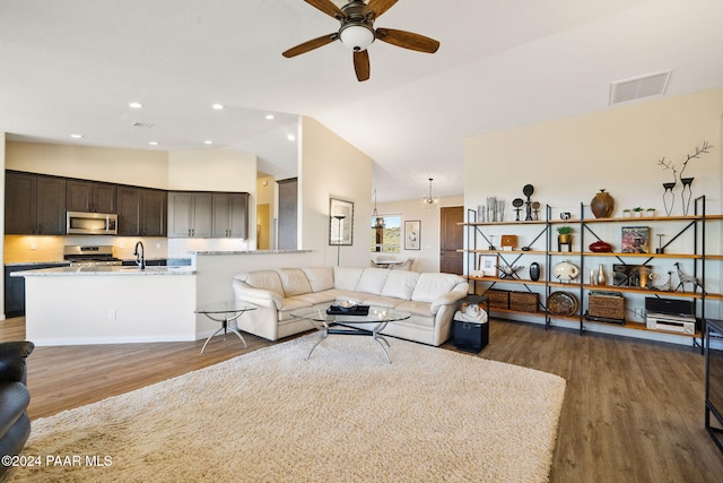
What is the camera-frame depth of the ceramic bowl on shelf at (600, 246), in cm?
415.2
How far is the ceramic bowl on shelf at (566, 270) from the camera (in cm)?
442.2
